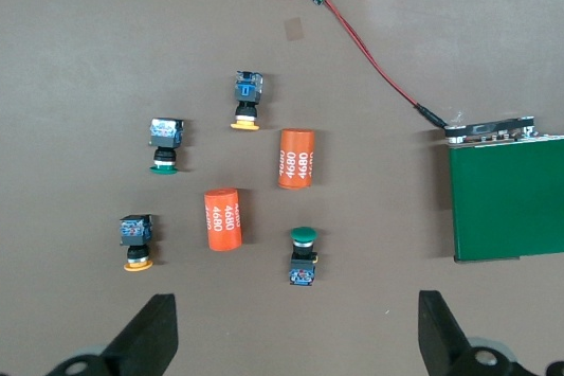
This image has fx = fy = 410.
whats the distance to the orange cylinder at column 222, row 213 from the gripper fingers
Answer in mm. A rough figure will do. Answer in JSON. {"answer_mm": 426}
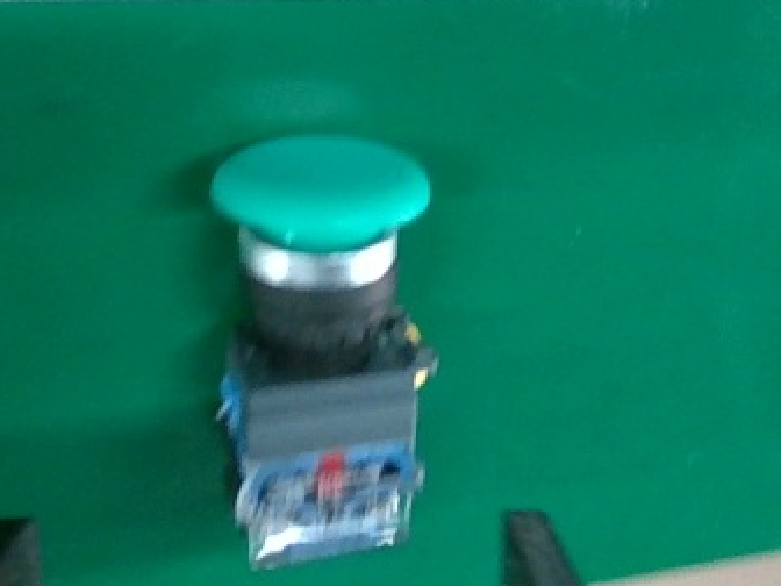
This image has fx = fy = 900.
whats the distance to the green-capped button at column 305, row 191 from the gripper fingers
Answer in mm. A rough figure will do. Answer in JSON. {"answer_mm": 65}
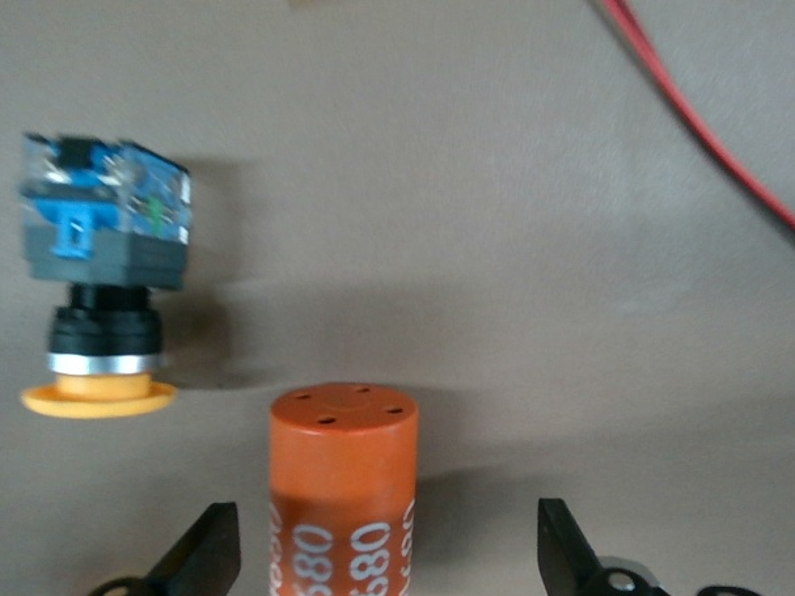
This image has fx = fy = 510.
whats the distance to the orange cylinder at column 342, row 438 from the gripper fingers
Answer in mm. A rough figure will do. Answer in JSON. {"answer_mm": 48}
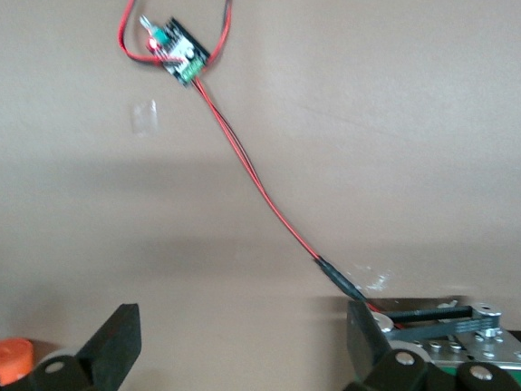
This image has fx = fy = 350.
whats the distance to the orange button at column 7, row 358 from the gripper fingers
Answer in mm. A rough figure will do. Answer in JSON. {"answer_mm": 286}
